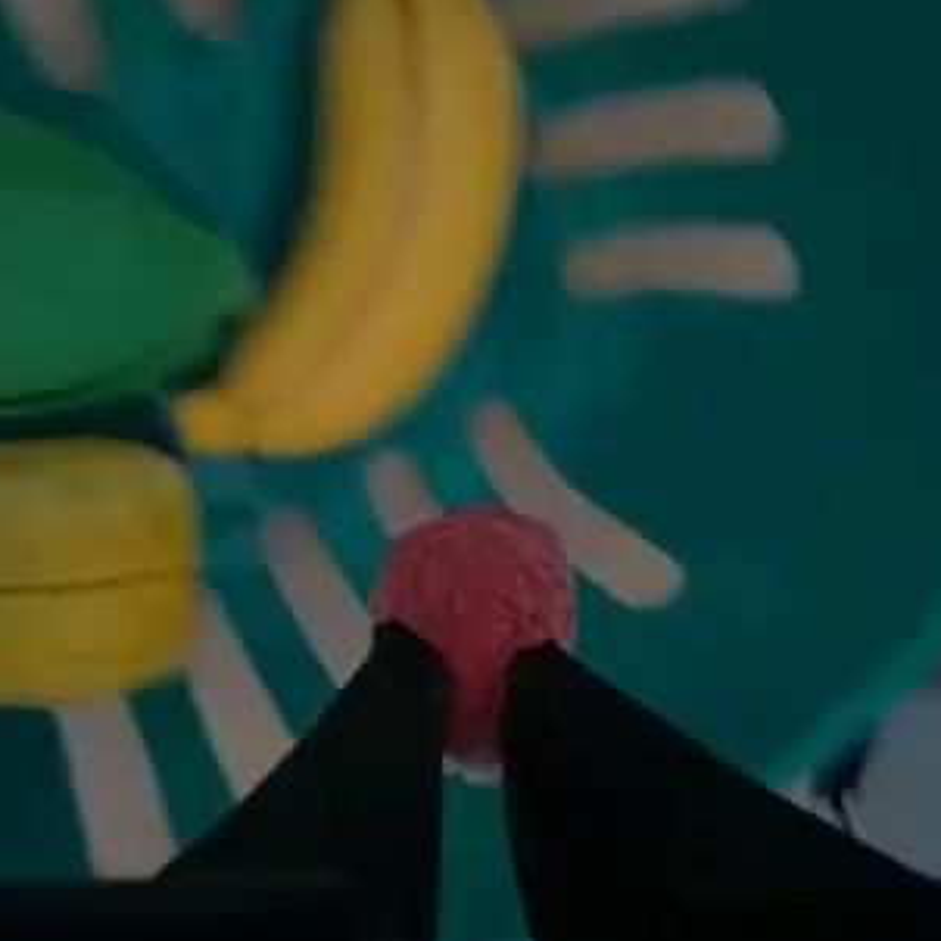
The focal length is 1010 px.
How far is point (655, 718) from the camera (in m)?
0.08
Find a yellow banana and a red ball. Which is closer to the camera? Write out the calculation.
Yellow banana: pixel (322, 288), depth ≈ 17.7 cm
Red ball: pixel (475, 584), depth ≈ 10.5 cm
Depths: 10.5 < 17.7
Closer to the camera: red ball
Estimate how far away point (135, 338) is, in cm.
16.7
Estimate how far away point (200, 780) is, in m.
0.18
